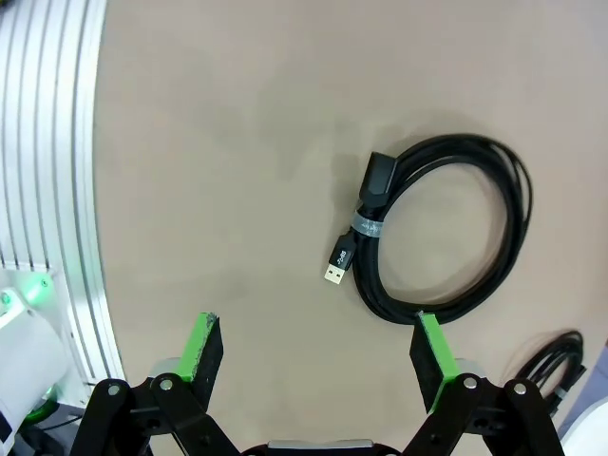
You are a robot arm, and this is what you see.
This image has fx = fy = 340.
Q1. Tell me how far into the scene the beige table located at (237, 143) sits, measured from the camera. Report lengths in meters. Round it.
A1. About 0.21 meters

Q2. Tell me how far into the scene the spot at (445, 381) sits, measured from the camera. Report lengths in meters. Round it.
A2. About 0.10 meters

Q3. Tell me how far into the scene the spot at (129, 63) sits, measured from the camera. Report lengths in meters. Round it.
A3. About 0.18 meters

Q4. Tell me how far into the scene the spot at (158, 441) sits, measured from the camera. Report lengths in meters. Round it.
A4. About 0.28 meters

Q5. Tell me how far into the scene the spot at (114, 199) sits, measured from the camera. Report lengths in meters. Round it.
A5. About 0.21 meters

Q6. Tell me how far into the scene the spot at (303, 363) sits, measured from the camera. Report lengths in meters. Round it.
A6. About 0.26 meters

